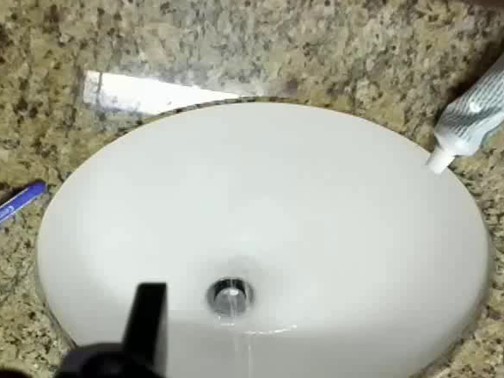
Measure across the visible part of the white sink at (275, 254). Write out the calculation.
Real span ≈ 40.2 cm
Opposite edges: (60, 186), (476, 319)
Span in pixels = √((476 − 60)² + (319 − 186)²) = 437 px
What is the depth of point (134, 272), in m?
0.56
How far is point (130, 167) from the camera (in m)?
0.51
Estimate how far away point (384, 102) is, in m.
0.49
